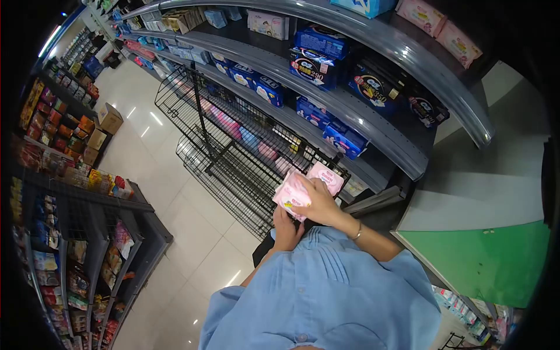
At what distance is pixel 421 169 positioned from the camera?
1.230 feet

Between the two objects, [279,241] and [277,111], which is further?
[277,111]

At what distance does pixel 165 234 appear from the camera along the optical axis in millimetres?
1307

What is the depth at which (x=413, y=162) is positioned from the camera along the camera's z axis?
38.3 cm

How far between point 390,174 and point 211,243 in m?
1.366

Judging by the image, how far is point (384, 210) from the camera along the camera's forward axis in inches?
34.61

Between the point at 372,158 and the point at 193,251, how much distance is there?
151.2cm

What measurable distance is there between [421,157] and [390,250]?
0.893 feet

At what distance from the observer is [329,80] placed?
1.264 feet

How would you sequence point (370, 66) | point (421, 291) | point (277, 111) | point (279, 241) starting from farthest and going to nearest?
point (277, 111) → point (279, 241) → point (370, 66) → point (421, 291)

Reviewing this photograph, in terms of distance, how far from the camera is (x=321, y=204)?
39.5 centimetres

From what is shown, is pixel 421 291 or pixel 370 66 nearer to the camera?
pixel 421 291

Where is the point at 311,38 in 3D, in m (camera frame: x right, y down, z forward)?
(0.066, -0.329, 0.310)

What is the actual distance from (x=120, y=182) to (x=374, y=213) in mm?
2134

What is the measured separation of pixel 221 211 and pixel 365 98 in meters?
1.304

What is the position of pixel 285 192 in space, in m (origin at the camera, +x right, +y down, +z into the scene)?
(0.007, 0.026, 0.436)

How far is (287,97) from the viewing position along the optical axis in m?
0.651

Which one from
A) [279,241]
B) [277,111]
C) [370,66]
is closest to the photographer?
[370,66]

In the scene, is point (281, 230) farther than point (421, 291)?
Yes

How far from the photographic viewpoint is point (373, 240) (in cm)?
34.0

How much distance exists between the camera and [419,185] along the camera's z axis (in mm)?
650

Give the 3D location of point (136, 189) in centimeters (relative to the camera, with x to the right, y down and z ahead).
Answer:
(-152.6, 8.3, 141.7)

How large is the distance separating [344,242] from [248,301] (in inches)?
9.64
